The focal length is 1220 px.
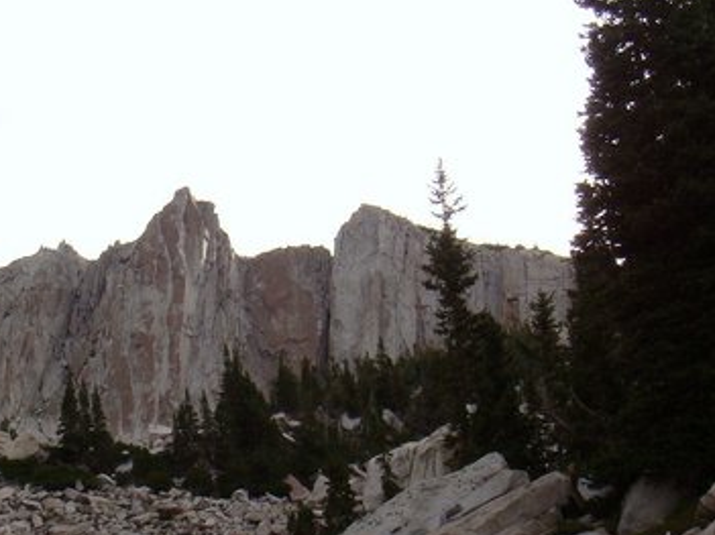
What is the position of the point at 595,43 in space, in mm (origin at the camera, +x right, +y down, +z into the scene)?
(5667, -5355, 30474)

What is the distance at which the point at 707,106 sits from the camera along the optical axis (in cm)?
2786

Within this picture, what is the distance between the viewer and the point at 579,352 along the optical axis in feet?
106

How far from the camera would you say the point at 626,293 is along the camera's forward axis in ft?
90.4

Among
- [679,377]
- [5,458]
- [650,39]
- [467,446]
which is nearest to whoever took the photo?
[679,377]

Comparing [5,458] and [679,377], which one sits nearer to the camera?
[679,377]

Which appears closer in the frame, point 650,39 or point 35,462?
point 650,39

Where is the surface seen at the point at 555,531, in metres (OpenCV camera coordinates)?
(4.10, 5.53, 25.73)

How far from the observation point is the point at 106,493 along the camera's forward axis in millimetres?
59112

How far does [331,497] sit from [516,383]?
35.3ft

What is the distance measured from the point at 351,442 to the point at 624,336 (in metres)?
49.5

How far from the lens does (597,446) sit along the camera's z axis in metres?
28.8

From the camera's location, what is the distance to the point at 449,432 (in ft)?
142

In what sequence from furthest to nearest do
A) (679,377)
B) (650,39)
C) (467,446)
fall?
(467,446), (650,39), (679,377)

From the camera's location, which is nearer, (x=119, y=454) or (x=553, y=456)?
(x=553, y=456)

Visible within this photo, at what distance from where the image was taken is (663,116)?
28.6 meters

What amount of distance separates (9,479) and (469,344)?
30.1m

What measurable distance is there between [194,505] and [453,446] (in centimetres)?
2073

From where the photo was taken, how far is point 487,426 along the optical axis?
111 feet

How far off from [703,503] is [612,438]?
4.97 metres

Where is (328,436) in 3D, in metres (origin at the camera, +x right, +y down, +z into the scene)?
(-1.80, 10.61, 76.37)

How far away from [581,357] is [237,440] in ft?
141

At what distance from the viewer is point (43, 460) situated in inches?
2536
